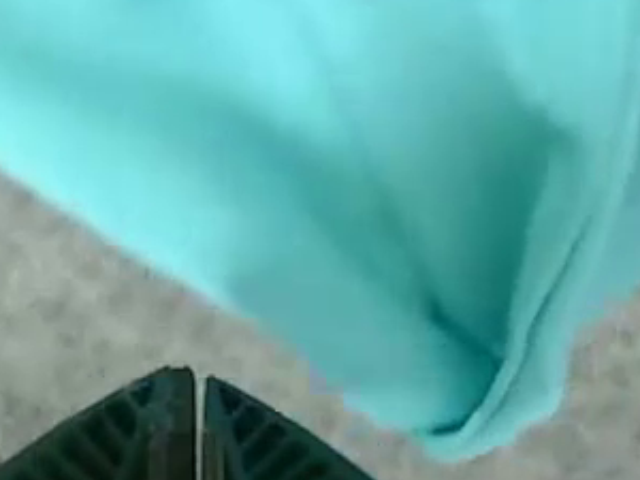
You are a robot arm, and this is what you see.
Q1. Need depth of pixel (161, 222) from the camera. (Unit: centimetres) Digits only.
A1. 16.1

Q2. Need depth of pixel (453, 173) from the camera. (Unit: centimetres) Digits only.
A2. 15.4

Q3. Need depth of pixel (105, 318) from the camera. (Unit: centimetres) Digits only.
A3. 17.7

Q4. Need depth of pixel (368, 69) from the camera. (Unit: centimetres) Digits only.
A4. 14.5

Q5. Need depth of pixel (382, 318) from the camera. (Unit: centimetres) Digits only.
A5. 16.5

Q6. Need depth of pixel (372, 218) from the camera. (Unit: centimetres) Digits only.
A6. 15.9

